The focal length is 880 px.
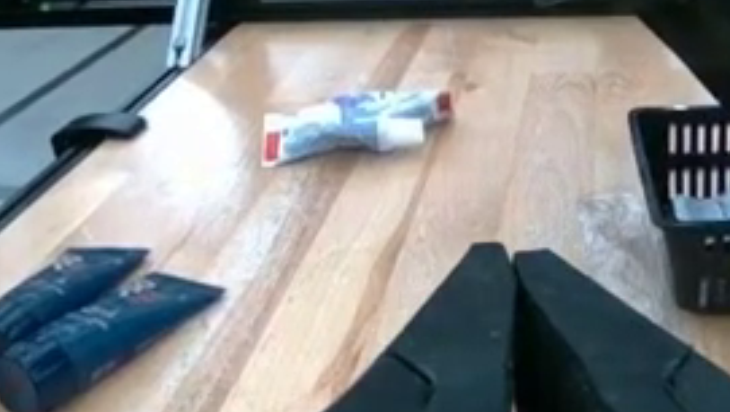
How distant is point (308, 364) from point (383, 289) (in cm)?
5.8

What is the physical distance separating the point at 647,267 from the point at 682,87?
0.220m

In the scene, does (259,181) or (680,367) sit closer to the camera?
(680,367)

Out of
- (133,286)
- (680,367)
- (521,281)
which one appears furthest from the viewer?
(133,286)

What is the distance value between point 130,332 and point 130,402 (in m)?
0.033

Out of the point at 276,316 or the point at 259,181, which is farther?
the point at 259,181

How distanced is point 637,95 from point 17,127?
97.33 inches

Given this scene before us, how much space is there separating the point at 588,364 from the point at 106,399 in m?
0.331

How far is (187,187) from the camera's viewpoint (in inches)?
20.84

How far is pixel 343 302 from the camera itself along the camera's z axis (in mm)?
411

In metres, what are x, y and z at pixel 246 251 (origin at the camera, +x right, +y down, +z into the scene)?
(-0.060, 0.023, 0.458)

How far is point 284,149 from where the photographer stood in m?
0.542

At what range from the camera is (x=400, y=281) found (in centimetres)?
42.0

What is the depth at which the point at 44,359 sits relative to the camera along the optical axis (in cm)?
35.8

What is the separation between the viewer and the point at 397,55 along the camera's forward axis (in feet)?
2.268

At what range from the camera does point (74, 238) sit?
489mm

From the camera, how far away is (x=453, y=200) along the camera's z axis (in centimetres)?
48.0

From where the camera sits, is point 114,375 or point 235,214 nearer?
point 114,375

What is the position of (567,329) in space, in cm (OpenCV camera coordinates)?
(1.8, 1.1, 7.8)

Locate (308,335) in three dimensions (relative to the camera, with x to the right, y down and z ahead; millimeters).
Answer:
(-24, 56, 392)

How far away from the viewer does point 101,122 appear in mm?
612

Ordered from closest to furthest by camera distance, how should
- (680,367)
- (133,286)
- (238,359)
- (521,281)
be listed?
(680,367)
(521,281)
(238,359)
(133,286)

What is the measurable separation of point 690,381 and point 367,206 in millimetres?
419
